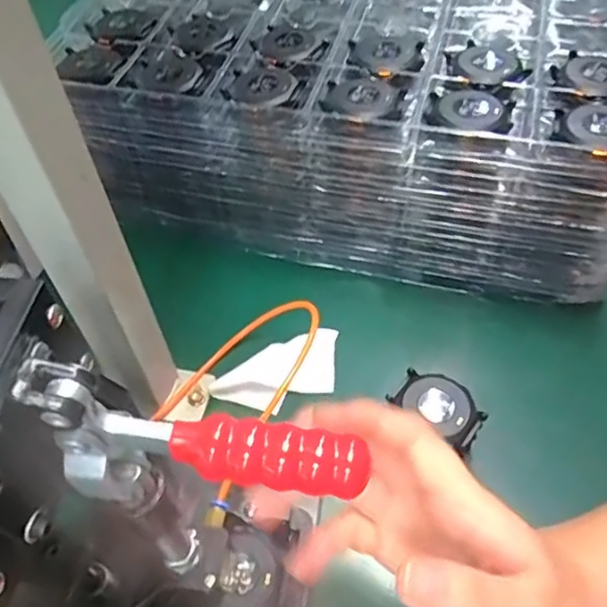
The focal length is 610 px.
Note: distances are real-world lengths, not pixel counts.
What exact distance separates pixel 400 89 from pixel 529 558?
11.89 inches

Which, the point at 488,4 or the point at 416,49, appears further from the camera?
the point at 488,4

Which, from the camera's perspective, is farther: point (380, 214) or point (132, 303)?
point (380, 214)

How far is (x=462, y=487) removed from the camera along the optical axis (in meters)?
0.238

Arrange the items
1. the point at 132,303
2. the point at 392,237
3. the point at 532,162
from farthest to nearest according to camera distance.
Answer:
1. the point at 392,237
2. the point at 532,162
3. the point at 132,303

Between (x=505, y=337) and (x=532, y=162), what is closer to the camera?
(x=532, y=162)

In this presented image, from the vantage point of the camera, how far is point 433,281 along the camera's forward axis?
477 millimetres

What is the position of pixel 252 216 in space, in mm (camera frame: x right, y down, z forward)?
(-40, -69, 481)

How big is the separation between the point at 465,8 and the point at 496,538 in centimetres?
42.0

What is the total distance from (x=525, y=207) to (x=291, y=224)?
17.1 cm

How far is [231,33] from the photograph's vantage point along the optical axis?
1.527 ft

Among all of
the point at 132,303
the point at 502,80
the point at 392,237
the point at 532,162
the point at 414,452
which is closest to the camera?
the point at 414,452

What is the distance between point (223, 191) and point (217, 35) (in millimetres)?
120

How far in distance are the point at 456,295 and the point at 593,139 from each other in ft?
0.513

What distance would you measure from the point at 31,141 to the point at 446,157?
25.4 centimetres

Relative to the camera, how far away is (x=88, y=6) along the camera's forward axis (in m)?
0.496

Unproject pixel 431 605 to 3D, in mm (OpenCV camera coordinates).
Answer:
(43, 102, 210)

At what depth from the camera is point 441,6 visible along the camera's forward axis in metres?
0.484

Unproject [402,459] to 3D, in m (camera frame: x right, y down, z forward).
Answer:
(0.040, 0.062, 0.246)

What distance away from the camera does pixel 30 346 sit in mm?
203

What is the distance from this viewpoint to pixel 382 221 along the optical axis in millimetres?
452

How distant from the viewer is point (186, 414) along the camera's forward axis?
41.8 cm

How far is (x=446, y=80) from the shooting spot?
1.355 feet
